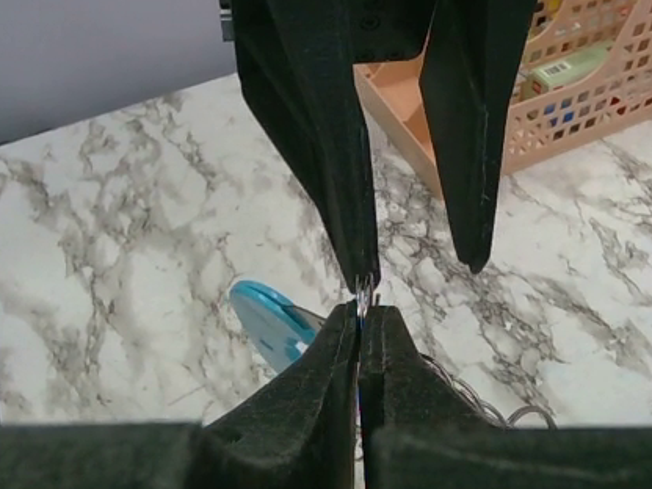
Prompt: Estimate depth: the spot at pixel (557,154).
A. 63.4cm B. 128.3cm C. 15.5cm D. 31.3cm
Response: A

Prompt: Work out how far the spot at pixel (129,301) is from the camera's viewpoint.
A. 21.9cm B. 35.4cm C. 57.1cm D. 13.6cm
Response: C

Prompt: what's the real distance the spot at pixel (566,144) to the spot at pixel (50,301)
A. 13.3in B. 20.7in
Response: B

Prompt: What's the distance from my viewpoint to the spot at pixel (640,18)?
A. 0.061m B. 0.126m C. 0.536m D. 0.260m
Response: C

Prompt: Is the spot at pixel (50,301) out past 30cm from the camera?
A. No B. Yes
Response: B

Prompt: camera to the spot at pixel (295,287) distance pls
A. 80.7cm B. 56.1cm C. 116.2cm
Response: B

